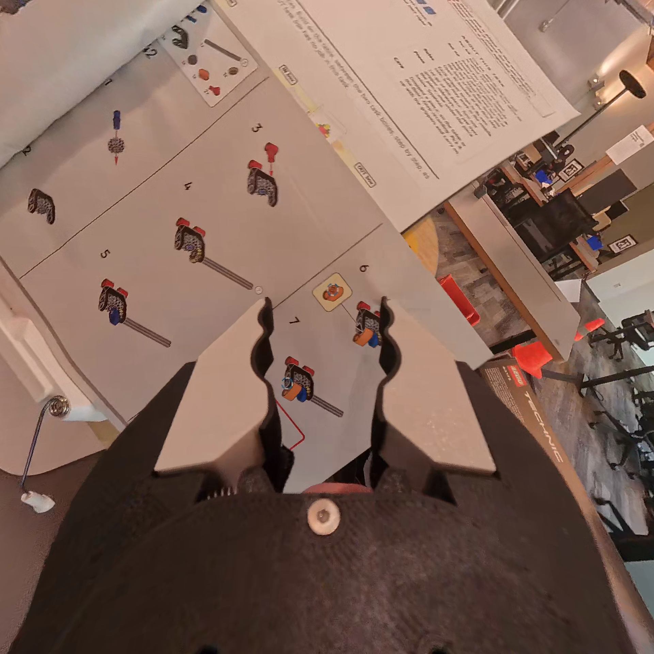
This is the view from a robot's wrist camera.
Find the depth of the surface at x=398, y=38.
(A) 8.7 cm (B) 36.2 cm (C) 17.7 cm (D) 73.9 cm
(C) 17.7 cm
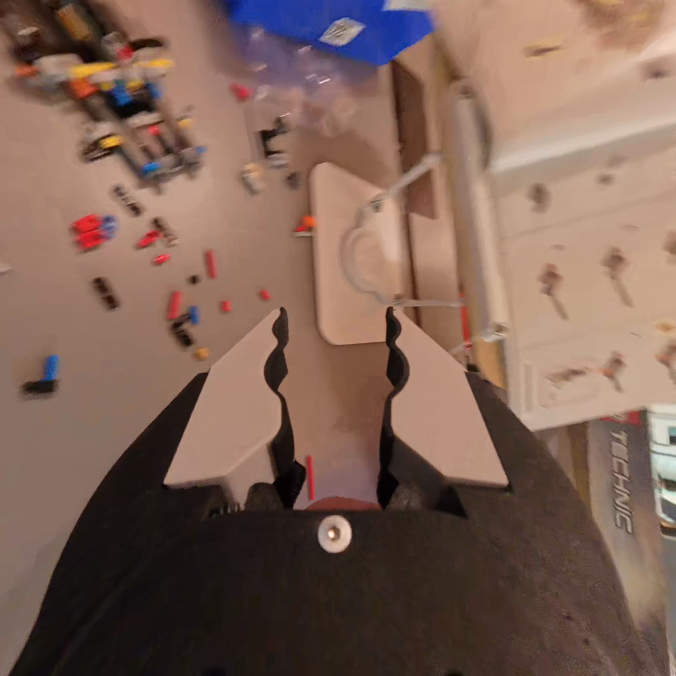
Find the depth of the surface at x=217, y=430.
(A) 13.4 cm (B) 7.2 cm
(B) 7.2 cm
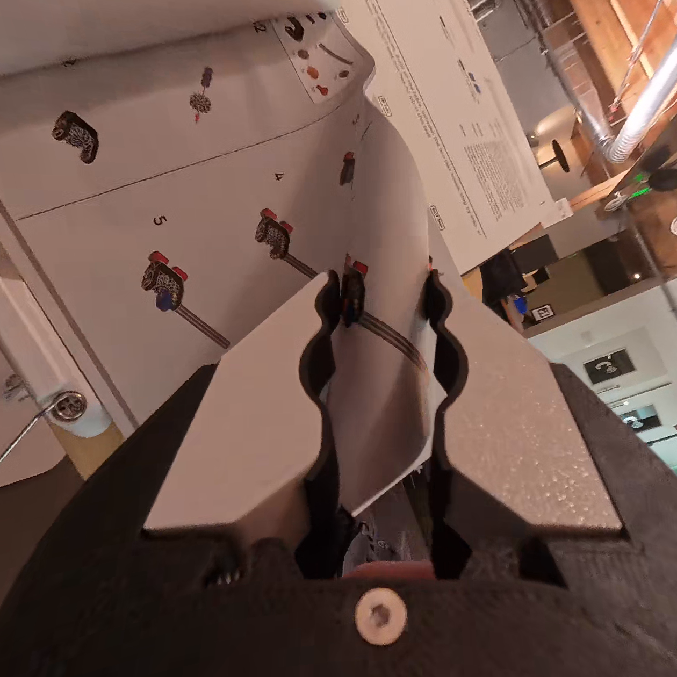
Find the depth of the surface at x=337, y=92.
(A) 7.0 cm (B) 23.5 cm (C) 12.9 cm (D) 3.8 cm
(B) 23.5 cm
